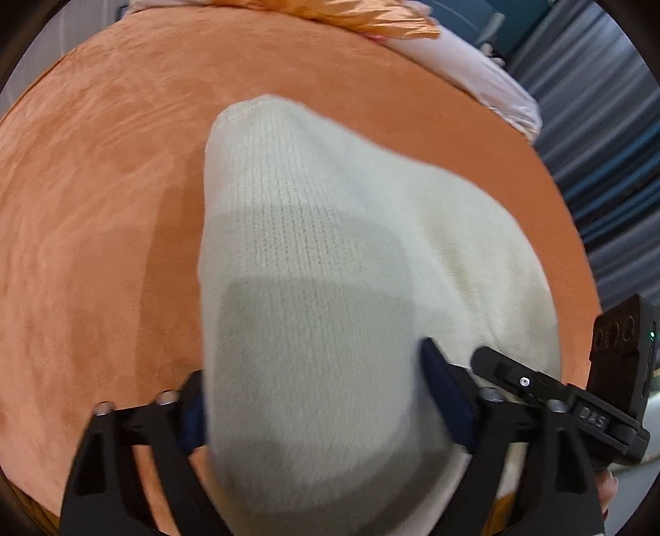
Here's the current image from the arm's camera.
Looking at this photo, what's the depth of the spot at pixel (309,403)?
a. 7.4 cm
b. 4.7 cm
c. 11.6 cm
a. 7.4 cm
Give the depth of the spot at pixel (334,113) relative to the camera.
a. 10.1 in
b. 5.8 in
a. 10.1 in
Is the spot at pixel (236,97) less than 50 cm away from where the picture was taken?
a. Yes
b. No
a. Yes
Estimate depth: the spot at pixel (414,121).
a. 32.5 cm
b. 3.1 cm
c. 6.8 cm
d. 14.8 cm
a. 32.5 cm
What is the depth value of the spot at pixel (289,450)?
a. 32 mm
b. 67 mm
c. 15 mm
b. 67 mm
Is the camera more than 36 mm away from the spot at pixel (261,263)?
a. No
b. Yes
b. Yes
